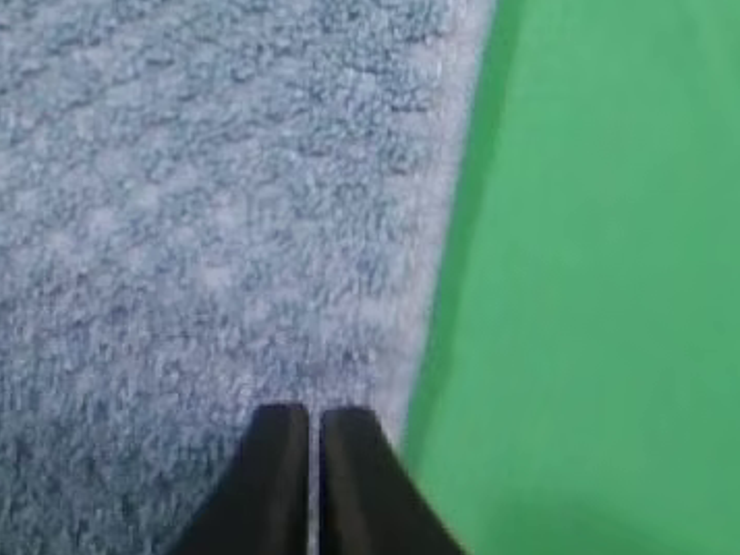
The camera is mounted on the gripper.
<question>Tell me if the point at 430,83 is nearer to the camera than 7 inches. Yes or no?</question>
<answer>Yes.</answer>
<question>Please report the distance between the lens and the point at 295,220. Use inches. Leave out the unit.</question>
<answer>5.9</answer>
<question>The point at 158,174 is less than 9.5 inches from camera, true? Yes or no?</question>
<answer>Yes.</answer>
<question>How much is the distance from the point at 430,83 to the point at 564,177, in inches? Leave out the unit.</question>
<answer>0.9</answer>
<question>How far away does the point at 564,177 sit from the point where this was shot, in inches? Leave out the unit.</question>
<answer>5.8</answer>
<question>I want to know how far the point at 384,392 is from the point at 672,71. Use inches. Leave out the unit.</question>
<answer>2.4</answer>
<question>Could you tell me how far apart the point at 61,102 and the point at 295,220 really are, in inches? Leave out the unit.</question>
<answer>1.5</answer>
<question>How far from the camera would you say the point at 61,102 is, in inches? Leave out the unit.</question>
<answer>5.8</answer>
